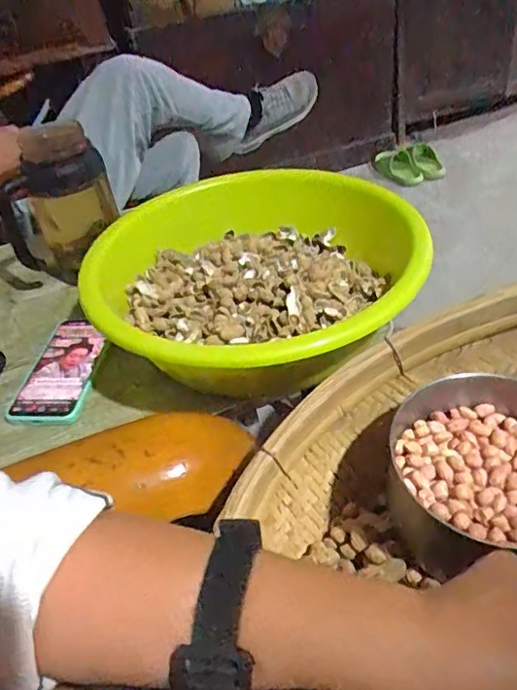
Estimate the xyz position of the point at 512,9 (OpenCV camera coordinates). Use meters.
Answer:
(0.857, -1.132, 1.873)

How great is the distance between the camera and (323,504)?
43.0 cm

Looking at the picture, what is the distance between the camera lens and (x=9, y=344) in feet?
2.15

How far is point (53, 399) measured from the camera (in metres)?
0.56

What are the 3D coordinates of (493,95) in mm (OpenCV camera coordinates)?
(847, -900, 2006)

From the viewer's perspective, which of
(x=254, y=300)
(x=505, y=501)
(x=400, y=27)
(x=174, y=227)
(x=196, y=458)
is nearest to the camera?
(x=505, y=501)

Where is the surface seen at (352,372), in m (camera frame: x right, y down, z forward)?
(0.069, 0.021, 0.412)

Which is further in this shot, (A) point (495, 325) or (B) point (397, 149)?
(B) point (397, 149)

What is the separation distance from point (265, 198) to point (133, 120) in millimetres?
464

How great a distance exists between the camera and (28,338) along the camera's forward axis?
659 mm

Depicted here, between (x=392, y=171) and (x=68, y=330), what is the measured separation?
5.454 feet

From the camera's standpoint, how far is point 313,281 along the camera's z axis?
0.55 metres

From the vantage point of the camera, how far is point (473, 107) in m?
1.98

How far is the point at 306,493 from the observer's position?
424mm

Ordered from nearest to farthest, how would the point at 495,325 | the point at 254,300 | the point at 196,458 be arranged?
the point at 495,325 < the point at 196,458 < the point at 254,300

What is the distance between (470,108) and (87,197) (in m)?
1.65

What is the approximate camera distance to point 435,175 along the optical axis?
207.3cm

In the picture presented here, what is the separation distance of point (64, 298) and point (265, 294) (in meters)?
0.31

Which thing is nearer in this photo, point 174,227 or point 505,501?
point 505,501

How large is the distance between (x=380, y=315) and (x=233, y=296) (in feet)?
0.51

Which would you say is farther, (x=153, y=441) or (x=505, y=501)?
(x=153, y=441)

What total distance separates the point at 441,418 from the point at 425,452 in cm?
3.7

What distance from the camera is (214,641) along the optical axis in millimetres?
245
